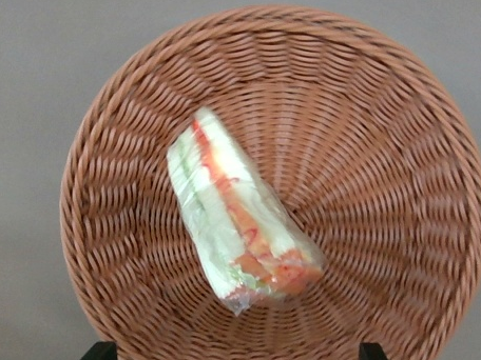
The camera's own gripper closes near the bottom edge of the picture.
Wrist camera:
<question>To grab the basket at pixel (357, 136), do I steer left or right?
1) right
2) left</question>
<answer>1</answer>
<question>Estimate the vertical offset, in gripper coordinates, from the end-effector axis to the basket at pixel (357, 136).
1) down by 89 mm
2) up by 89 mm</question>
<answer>2</answer>
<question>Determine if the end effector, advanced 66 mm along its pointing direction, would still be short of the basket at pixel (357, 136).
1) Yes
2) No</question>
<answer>1</answer>
